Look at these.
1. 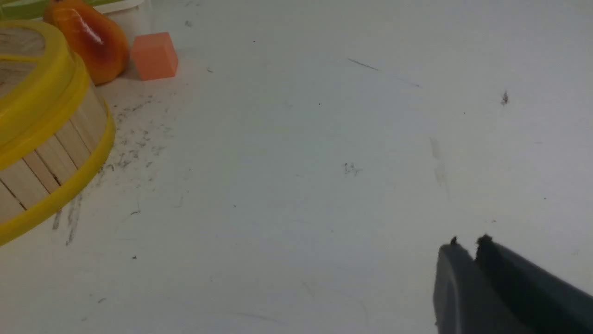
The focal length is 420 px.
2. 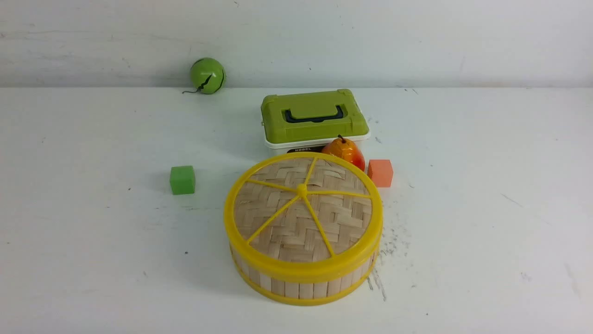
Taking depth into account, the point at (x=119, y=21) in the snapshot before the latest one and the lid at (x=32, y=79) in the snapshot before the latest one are 208 mm apart.
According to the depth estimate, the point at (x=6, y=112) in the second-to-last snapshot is 276 mm from the camera.
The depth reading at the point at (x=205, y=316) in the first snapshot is 249 mm.
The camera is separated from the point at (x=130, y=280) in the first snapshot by 275 mm.
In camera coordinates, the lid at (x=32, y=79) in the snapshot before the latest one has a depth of 300 mm.
